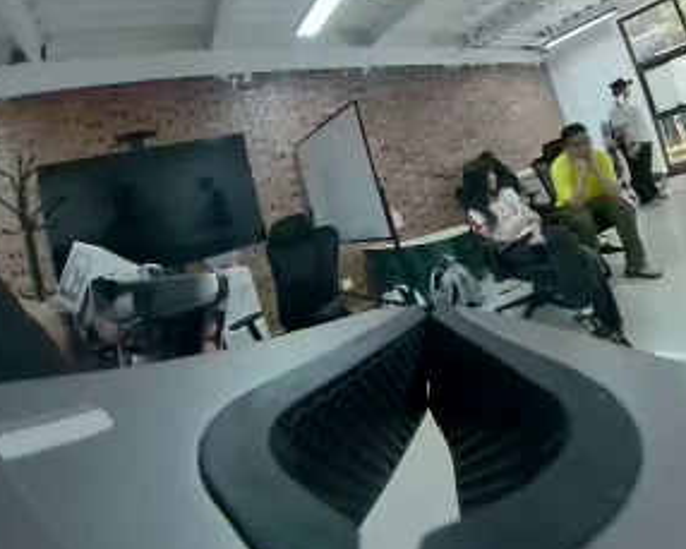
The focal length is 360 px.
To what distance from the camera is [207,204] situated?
2245mm

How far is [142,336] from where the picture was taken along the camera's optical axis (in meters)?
0.344

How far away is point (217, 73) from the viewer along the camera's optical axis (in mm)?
2801

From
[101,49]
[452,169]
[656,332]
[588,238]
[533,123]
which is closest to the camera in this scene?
[656,332]

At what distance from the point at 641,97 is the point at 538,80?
1.663m

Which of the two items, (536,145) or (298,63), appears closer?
(298,63)

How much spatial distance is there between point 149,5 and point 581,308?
3.452 metres

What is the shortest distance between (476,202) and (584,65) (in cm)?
412.5

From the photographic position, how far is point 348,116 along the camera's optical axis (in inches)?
83.79

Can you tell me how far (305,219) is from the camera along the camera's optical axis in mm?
2166

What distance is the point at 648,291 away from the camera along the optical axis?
188.4cm

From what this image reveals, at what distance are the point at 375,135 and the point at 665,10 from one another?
180.53 inches

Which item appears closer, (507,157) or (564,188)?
(564,188)

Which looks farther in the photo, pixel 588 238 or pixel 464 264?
pixel 464 264

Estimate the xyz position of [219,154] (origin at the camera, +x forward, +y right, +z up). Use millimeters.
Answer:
(2202, -793, 696)

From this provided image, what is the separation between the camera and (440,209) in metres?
3.865

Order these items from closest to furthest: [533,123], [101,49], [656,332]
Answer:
[656,332]
[101,49]
[533,123]

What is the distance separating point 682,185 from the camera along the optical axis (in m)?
3.295

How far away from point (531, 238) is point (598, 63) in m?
4.219

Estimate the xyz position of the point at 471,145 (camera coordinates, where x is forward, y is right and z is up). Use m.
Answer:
(4.005, 1.539, 1.506)

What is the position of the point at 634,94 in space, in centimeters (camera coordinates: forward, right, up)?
(371.6, 422.6, 230.7)

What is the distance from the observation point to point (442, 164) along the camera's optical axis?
3852mm

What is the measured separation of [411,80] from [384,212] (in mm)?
2349
